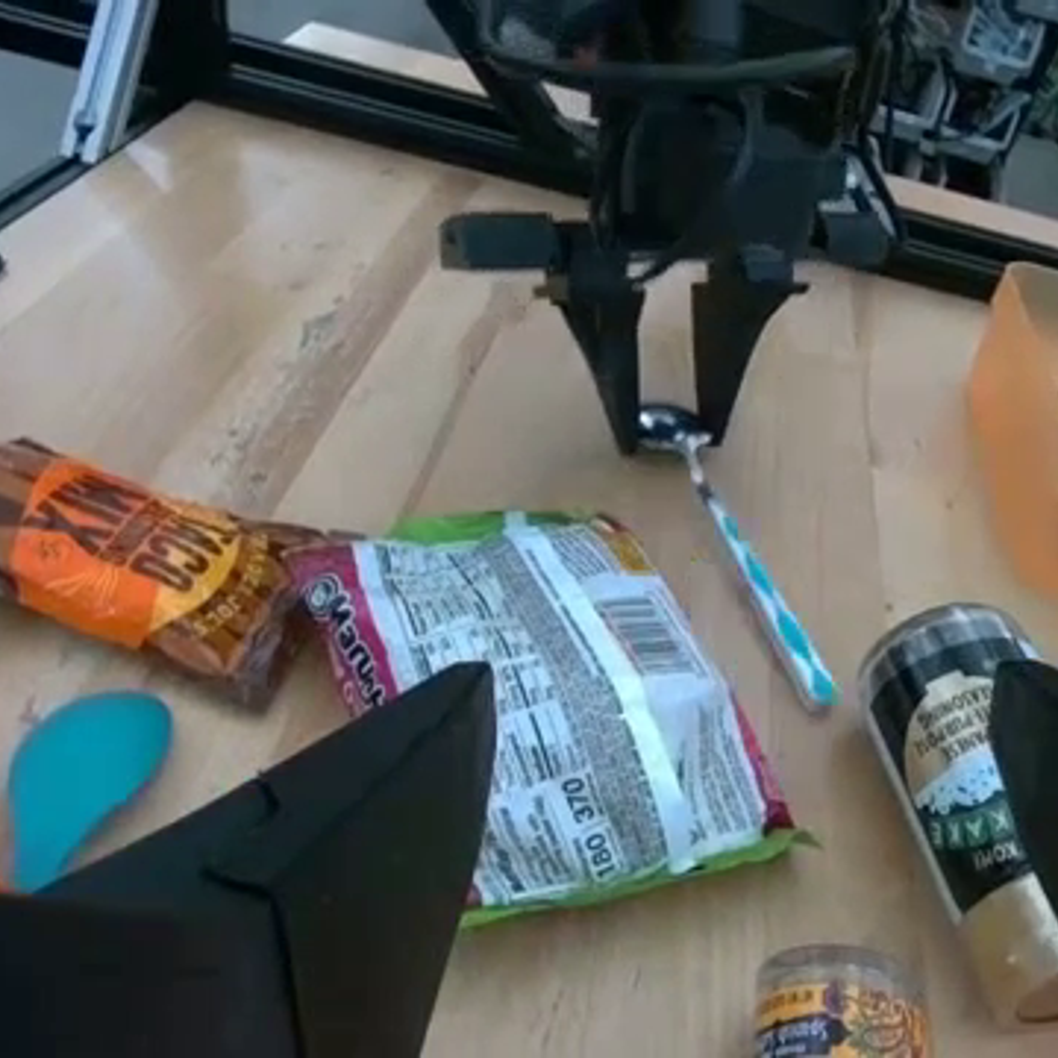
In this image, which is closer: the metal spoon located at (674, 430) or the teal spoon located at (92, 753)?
the teal spoon
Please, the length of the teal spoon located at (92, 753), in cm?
5.2 centimeters
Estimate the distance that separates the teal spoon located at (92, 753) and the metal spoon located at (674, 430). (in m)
0.248 meters
